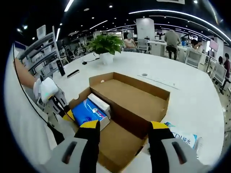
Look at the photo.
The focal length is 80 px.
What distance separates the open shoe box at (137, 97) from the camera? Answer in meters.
0.273
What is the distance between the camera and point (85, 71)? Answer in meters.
0.685
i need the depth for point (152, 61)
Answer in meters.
0.700
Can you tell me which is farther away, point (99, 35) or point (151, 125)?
point (99, 35)
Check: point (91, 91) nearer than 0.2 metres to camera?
No.
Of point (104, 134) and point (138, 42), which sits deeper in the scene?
point (138, 42)
